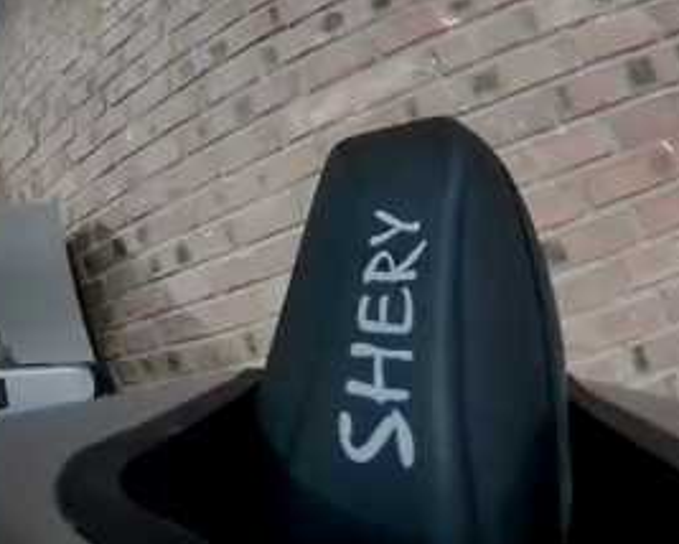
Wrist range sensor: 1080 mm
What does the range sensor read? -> 1080 mm
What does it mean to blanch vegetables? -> Boil briefly, then chill in ice water.
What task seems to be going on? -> Unclear; no obvious task is visible.
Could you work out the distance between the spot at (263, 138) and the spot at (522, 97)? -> 38.5 cm
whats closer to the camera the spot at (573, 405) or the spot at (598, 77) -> the spot at (573, 405)
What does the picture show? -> A dark, tapered piece with hand-drawn white lettering stands in front of a brick surface, with grey objects at the left edge.
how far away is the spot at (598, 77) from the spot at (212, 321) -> 69.6 cm
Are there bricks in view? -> Yes, there are.
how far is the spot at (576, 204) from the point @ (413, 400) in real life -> 45.0 cm
